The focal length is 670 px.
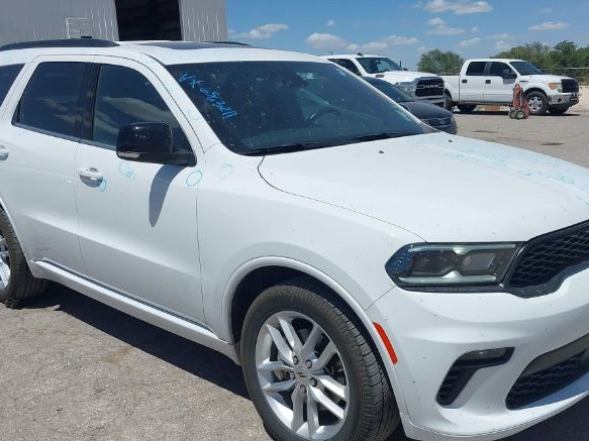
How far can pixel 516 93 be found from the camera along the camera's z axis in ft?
76.3

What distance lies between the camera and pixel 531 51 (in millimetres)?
58606

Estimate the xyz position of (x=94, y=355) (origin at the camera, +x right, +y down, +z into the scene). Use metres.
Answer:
(-1.27, 0.86, 4.29)

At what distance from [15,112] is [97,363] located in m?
1.87

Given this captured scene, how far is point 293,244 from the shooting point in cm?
279

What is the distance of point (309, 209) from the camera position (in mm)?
2787

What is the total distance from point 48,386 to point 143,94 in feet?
5.75

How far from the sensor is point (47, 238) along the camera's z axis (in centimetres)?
442

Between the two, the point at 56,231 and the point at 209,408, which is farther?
the point at 56,231

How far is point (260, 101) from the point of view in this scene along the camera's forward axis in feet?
12.2

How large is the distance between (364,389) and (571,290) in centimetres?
93

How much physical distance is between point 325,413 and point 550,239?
1252 millimetres

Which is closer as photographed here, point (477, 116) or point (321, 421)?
point (321, 421)

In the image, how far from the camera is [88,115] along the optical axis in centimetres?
412

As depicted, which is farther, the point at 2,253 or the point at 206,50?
the point at 2,253

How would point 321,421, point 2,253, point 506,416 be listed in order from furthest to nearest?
1. point 2,253
2. point 321,421
3. point 506,416

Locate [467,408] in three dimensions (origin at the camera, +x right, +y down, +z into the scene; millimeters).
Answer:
(668, 726, 2555)

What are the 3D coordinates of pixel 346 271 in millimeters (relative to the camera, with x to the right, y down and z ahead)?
(201, 201, 2617)

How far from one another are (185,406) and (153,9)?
96.3 ft

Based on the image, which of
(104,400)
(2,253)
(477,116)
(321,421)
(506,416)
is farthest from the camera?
(477,116)

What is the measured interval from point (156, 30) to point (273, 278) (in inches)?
1223

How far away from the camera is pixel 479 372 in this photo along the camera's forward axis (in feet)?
8.22

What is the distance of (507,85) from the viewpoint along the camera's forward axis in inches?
956
